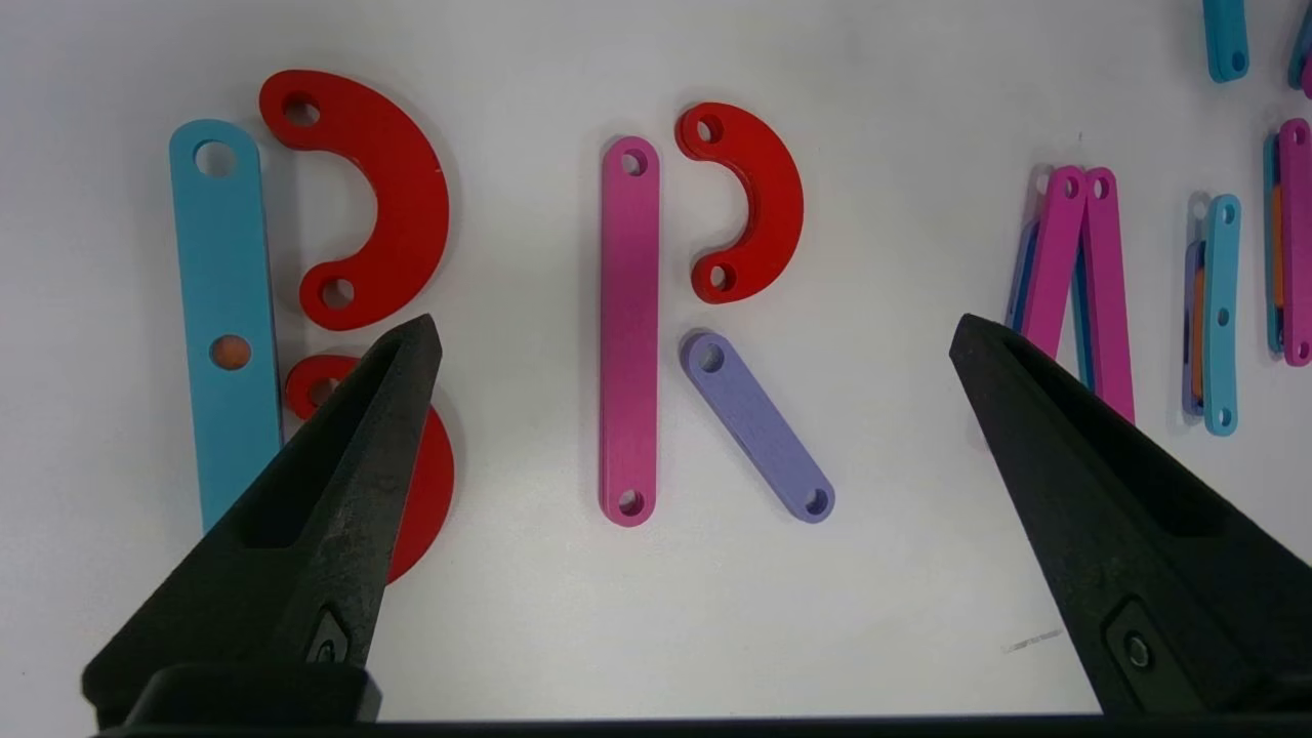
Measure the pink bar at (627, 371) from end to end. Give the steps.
Actual size ≈ 13.0 cm
Edge pixels: (626, 526), (631, 137)
Size in the image = sqrt((631 - 626)^2 + (526 - 137)^2) = 389 px
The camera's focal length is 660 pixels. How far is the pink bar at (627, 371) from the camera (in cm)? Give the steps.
Distance = focal length * actual size / size in the image = 660 * 13.0 / 389 = 22.1 cm
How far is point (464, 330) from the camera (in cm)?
20.8
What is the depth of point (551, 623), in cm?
22.3
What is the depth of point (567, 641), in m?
0.225
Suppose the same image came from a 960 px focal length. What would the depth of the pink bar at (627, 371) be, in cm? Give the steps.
Distance = focal length * actual size / size in the image = 960 * 13.0 / 389 = 32.1 cm
